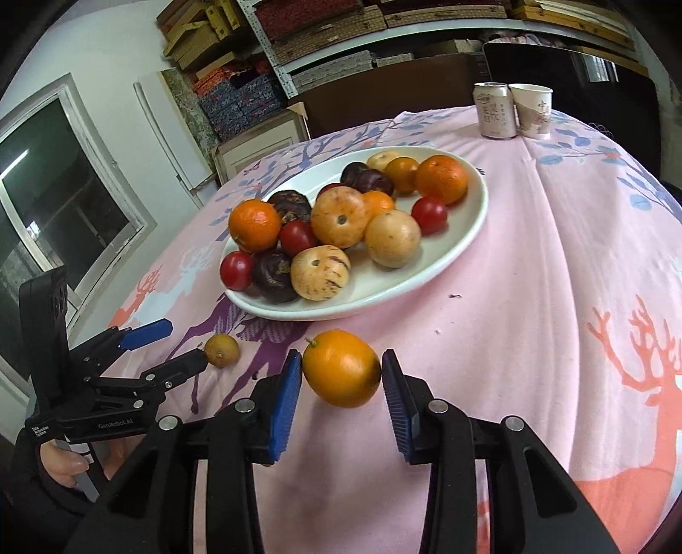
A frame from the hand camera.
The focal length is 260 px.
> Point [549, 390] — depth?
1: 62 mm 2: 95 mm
2
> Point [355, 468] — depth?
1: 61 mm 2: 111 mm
2
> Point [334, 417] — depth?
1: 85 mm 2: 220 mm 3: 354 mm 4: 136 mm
4
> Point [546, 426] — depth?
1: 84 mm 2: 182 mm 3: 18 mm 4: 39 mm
1
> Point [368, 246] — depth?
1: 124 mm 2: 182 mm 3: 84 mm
2
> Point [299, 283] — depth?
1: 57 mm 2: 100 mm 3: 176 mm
3
